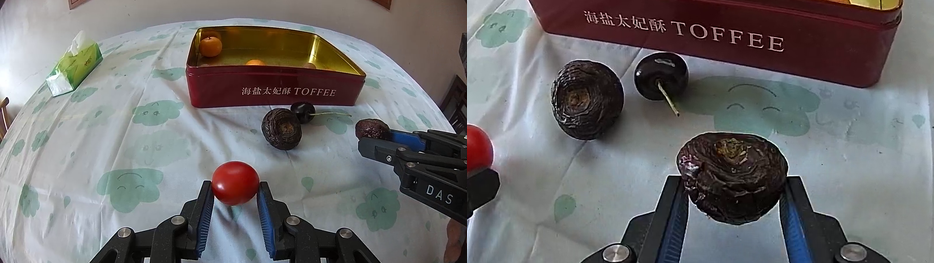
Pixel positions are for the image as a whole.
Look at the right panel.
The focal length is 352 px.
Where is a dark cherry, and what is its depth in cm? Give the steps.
Pixel: (661, 75)
Edges: (634, 76), (688, 76)
Size in the image = 688 - 634 = 54 px
Real size ≈ 2.8 cm
Depth = focal length * real size / size in the image = 352 * 2.8 / 54 = 18.3 cm
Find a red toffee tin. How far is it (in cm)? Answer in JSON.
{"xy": [735, 35], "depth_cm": 17.8}
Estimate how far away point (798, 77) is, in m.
0.19
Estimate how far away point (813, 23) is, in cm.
15.8
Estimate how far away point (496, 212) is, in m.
0.14
